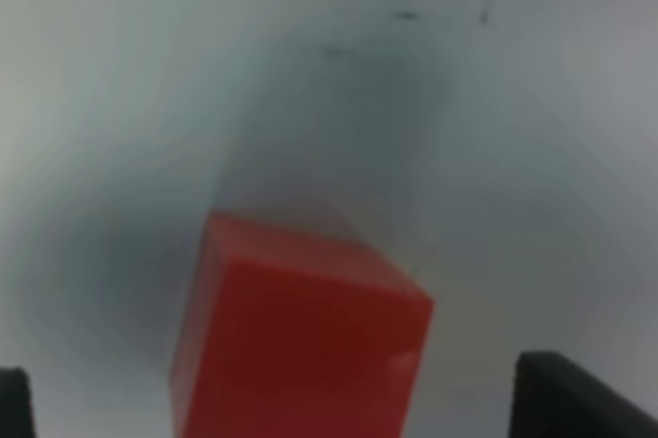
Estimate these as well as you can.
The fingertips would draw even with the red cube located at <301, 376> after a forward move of 2.1 cm.
